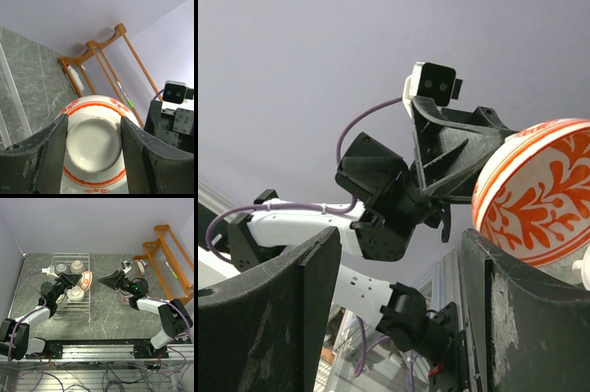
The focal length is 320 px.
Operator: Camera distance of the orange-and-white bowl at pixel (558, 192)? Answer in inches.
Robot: 9.2 inches.
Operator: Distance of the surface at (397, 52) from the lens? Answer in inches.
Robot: 26.2 inches.
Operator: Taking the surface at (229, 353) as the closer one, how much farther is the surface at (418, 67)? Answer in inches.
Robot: 10.7 inches.
